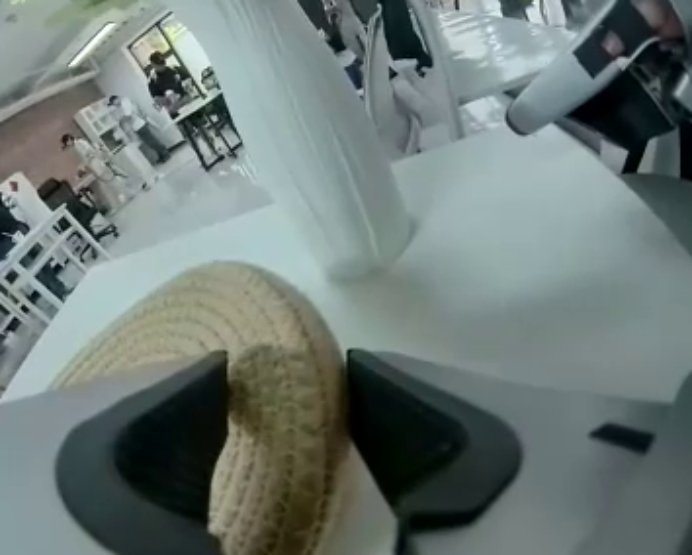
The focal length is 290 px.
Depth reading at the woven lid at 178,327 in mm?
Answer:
113
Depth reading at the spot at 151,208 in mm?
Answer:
3094
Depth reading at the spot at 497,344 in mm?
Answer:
172
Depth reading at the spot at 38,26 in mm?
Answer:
1411
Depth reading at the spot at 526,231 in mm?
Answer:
208
